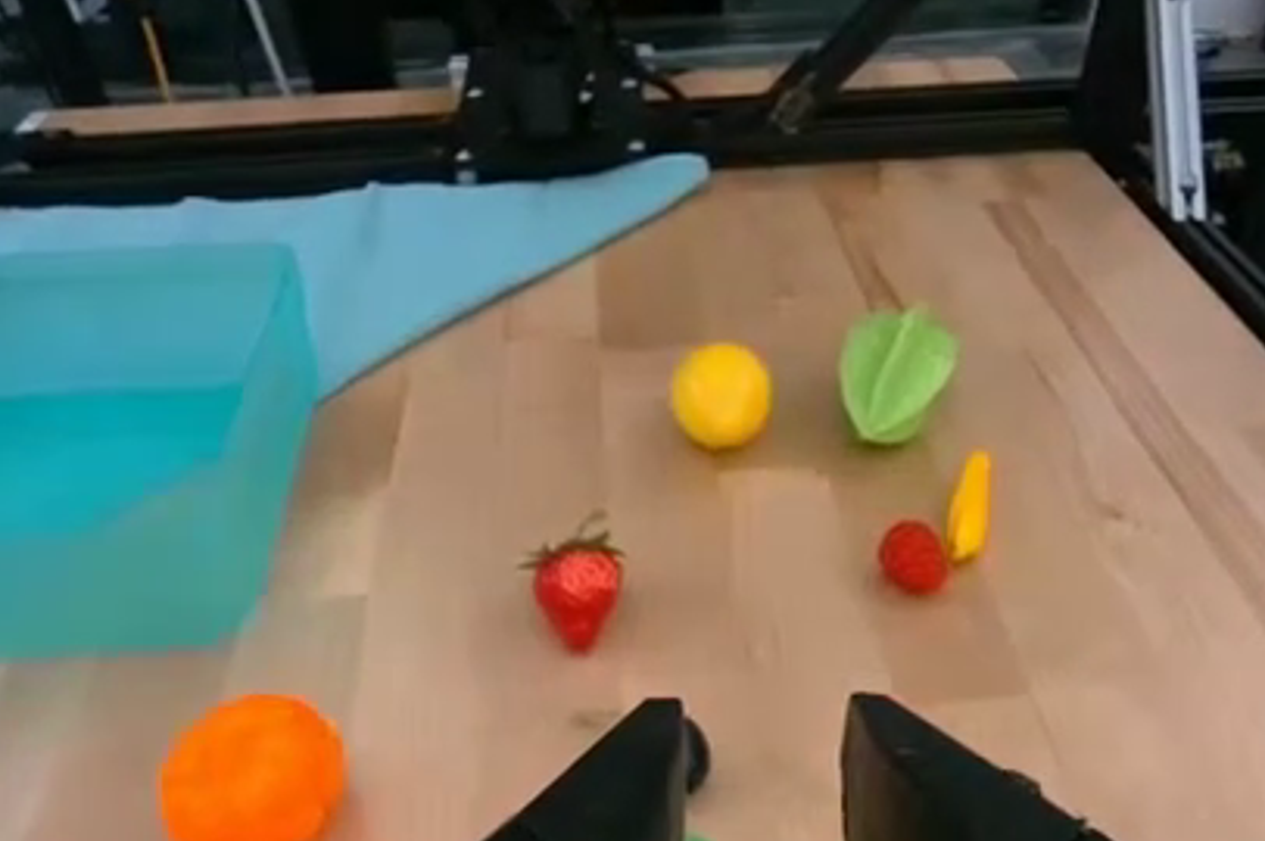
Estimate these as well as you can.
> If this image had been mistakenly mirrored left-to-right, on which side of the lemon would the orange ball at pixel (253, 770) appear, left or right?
right
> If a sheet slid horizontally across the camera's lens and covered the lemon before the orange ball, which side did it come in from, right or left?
right
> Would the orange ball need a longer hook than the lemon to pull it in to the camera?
no
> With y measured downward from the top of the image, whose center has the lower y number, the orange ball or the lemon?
the lemon
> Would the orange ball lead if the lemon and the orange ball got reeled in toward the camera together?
yes
